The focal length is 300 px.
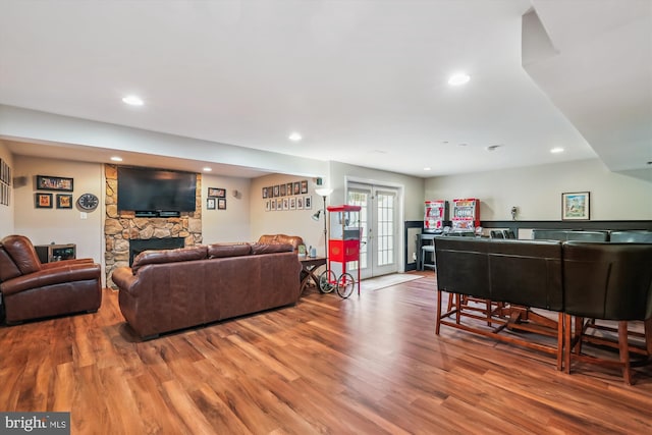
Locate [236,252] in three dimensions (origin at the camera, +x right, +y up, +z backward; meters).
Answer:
(-1.08, -0.42, -3.69)

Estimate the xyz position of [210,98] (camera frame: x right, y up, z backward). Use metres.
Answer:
(-1.05, 1.08, -2.75)

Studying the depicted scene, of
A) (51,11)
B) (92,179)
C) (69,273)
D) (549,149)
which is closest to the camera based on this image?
(51,11)

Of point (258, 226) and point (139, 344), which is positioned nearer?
point (139, 344)

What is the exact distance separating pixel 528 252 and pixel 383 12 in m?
2.19

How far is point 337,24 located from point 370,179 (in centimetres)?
470

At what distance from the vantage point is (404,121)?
11.0 feet

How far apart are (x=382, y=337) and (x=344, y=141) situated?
2.55 m

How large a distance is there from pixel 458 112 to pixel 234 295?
10.5 feet

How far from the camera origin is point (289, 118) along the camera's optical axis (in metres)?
3.29

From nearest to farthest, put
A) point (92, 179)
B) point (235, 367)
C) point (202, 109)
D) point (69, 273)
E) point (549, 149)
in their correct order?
1. point (235, 367)
2. point (202, 109)
3. point (69, 273)
4. point (549, 149)
5. point (92, 179)

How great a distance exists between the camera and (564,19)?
1.33 m

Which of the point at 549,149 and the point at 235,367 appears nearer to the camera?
the point at 235,367

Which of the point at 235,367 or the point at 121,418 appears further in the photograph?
the point at 235,367

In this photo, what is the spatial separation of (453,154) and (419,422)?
4.16 metres

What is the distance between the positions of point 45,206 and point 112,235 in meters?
1.10

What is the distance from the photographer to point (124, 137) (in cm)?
350

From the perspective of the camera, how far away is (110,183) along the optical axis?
580 centimetres

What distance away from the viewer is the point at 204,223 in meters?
7.07

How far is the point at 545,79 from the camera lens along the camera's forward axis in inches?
73.2

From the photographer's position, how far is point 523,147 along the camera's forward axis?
4.51m

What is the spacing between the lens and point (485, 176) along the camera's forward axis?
6793mm

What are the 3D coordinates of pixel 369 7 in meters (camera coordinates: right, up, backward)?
(0.22, 1.07, -1.55)
